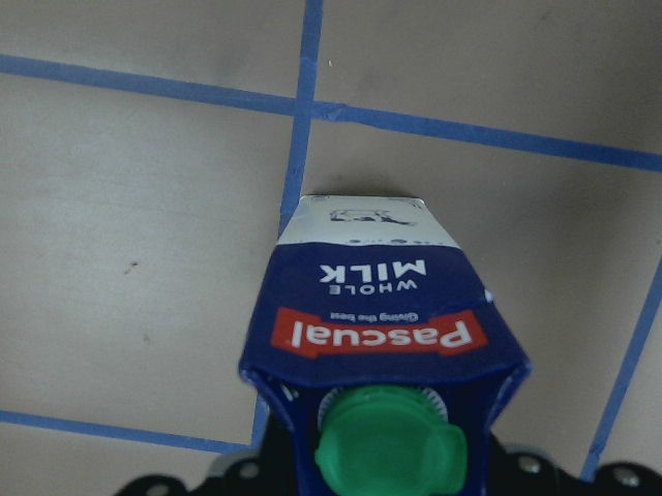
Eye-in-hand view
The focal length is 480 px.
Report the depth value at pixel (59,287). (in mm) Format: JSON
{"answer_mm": 306}
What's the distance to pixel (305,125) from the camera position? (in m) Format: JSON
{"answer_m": 0.274}
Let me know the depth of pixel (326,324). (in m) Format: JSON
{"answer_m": 0.140}
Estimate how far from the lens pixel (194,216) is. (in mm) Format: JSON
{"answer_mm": 291}
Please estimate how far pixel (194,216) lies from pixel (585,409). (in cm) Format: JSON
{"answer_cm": 28.9}
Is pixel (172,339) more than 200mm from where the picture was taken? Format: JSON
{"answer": true}
